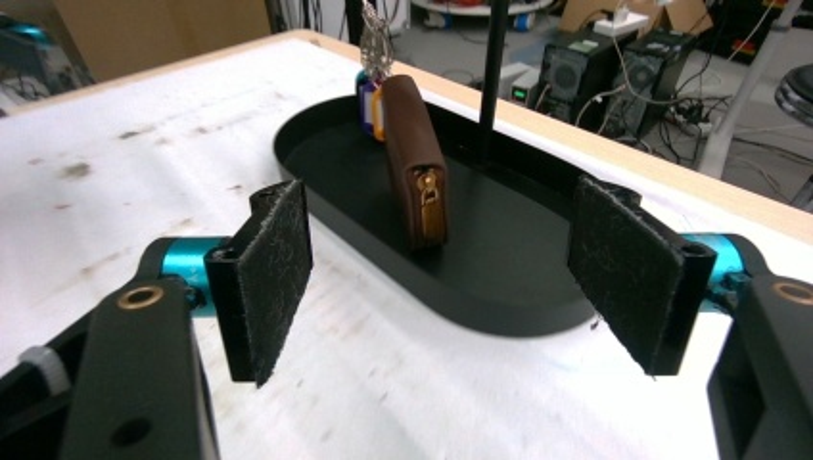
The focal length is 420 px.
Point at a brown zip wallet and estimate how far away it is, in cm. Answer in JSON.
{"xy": [418, 177], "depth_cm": 22.9}
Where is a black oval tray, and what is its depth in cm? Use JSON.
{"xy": [495, 282], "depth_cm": 26.3}
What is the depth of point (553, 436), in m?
0.195
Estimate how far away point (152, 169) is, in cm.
37.0
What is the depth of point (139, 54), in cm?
159.4
